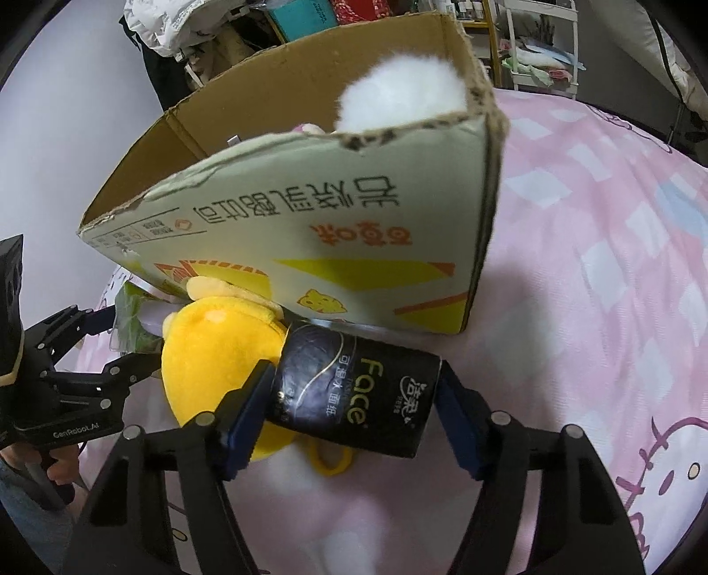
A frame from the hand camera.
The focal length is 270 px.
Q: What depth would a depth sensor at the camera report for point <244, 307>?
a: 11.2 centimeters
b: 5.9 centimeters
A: a
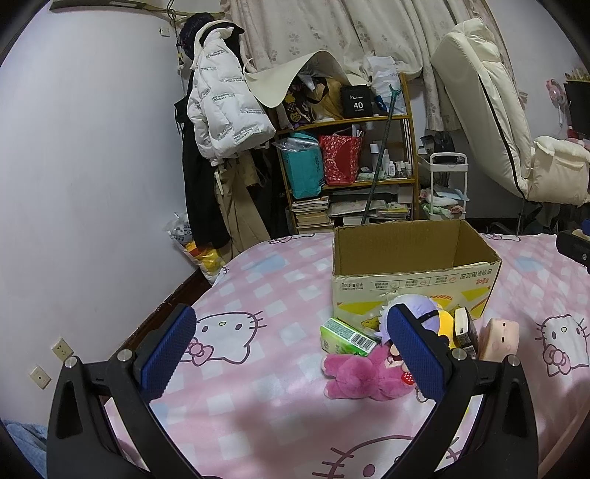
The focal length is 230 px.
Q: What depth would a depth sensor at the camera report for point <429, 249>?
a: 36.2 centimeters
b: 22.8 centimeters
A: a
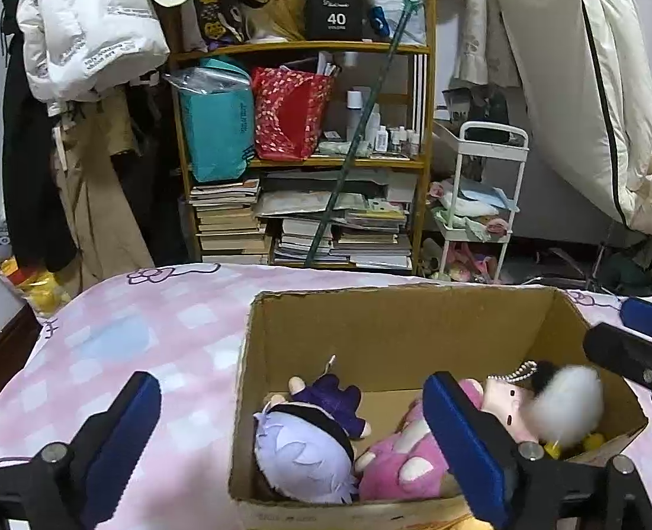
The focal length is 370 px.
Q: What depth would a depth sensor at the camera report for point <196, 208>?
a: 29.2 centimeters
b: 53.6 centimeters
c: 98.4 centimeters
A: c
